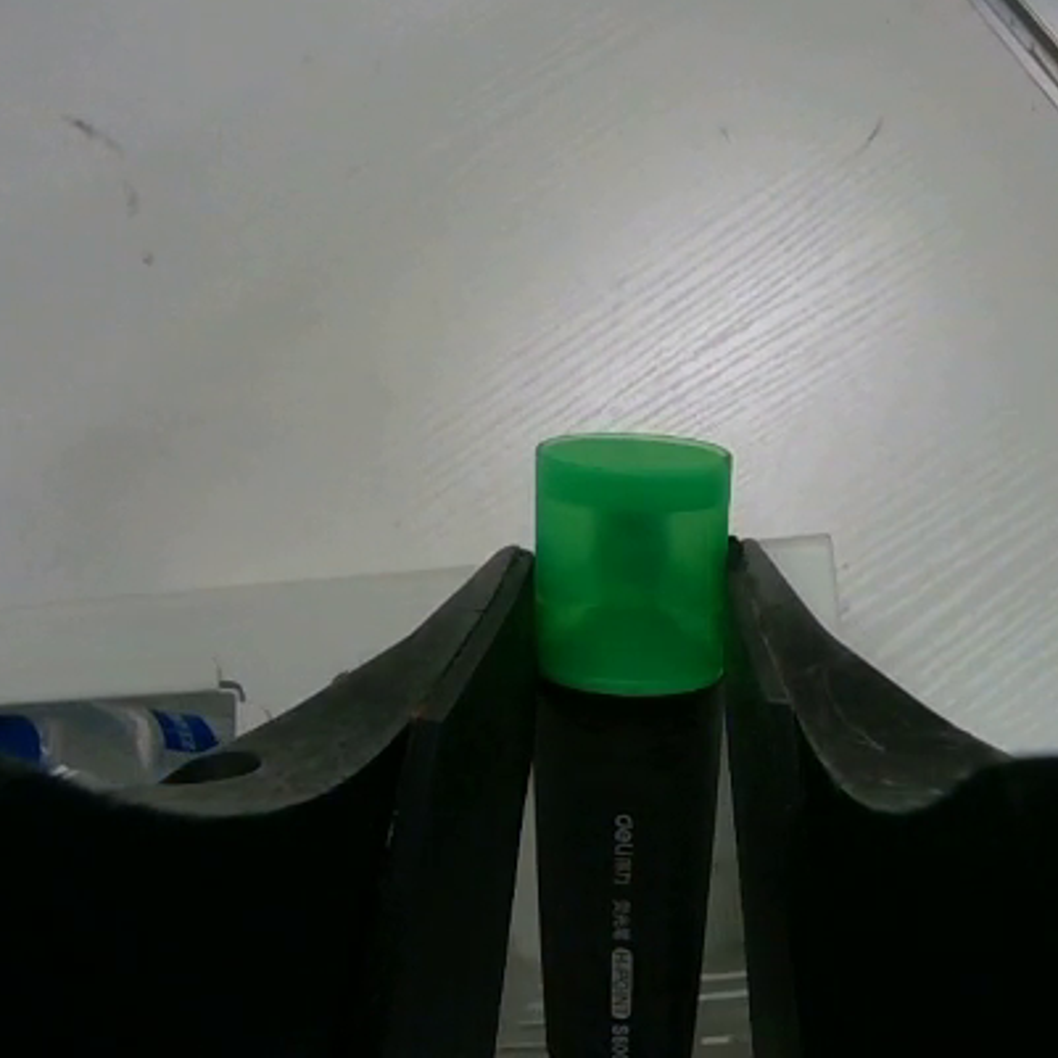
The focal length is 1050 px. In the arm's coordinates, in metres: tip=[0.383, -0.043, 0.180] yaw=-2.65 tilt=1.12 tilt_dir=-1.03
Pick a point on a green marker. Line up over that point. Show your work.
Green marker: at (631, 510)
Where the gripper would land: (633, 567)
Gap right in the image ≈ 0.003 m
Gap up in the image ≈ 0.005 m
Image right, in the arm's axes = (cos(yaw), sin(yaw)) = (cos(-2.65), sin(-2.65)) = (-0.882, -0.472)
Image up, in the arm's axes = (-sin(yaw), cos(yaw)) = (0.472, -0.882)
Move = gap right × image right + gap up × image up = 0.003 × (-0.882, -0.472) + 0.005 × (0.472, -0.882) = (0.000, -0.006) m
New position = tip + move = (0.383, -0.043) + (0.000, -0.006) = (0.383, -0.049) m
Length of the move = √(0.000² + (-0.006)²) = 0.006 m
Lined up already (within 0.02 m)? 0.006 < 0.02, so yes
